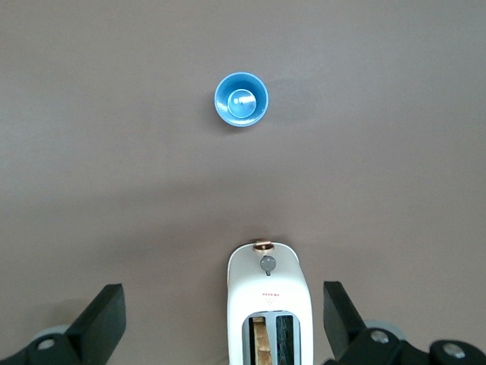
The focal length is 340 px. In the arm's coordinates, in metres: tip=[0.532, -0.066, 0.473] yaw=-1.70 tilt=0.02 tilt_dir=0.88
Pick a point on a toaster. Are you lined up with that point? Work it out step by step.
Toaster: pixel (266, 305)
Going straight down, the gripper lands at: (243, 171)
Gap right in the picture ≈ 0.034 m
Gap up in the picture ≈ -0.183 m
Picture right, in the arm's axes = (cos(yaw), sin(yaw)) = (cos(-1.70), sin(-1.70)) = (-0.129, -0.992)
Picture up, in the arm's axes = (-sin(yaw), cos(yaw)) = (0.992, -0.129)
Move = gap right × picture right + gap up × picture up = 0.034 × (-0.129, -0.992) + (-0.183) × (0.992, -0.129) = (-0.186, -0.010) m
New position = tip + move = (0.532, -0.066) + (-0.186, -0.010) = (0.346, -0.076) m
Length of the move = √((-0.186)² + (-0.010)²) = 0.186 m
Lined up (within 0.02 m)? 0.186 ≥ 0.02, so no
